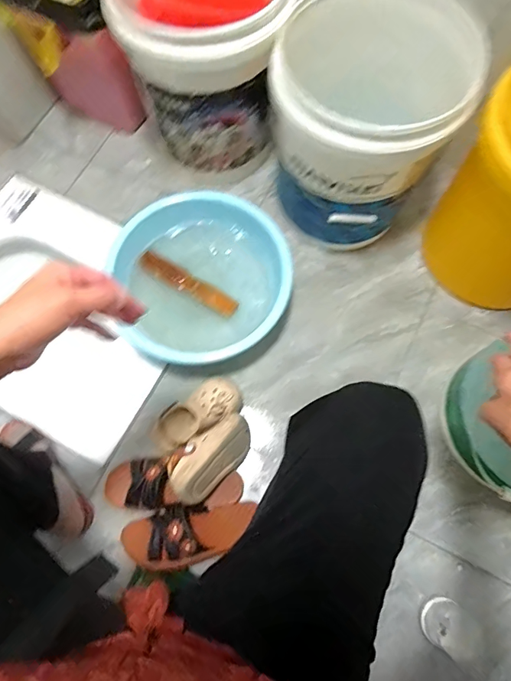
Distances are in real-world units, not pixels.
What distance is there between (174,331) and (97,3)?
567mm

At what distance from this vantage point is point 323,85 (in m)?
0.757

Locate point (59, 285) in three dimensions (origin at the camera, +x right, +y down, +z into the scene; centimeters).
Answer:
(-15.3, -4.3, 32.7)

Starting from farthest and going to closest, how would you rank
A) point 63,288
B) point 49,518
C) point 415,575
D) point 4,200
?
point 4,200
point 415,575
point 49,518
point 63,288

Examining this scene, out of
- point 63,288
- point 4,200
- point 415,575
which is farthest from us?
point 4,200

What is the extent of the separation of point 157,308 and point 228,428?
0.286 meters

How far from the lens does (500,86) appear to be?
0.607 m

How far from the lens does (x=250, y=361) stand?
0.827 m

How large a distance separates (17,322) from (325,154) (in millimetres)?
519

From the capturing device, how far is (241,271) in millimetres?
867

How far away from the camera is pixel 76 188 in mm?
955

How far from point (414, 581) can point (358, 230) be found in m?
0.611

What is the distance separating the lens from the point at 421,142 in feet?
1.924

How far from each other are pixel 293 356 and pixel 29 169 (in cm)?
74.0

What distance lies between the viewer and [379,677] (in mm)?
662

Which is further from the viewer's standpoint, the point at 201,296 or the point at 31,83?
the point at 31,83

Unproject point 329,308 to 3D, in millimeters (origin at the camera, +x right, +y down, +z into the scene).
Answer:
(146, -64, 857)

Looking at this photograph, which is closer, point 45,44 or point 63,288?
point 63,288

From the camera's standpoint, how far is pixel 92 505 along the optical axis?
0.734m

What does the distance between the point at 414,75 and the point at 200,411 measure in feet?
2.252

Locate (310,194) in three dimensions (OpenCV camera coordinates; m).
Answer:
(0.094, -0.253, 0.740)

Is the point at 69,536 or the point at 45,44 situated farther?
the point at 45,44

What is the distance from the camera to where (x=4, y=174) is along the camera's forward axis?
959 millimetres
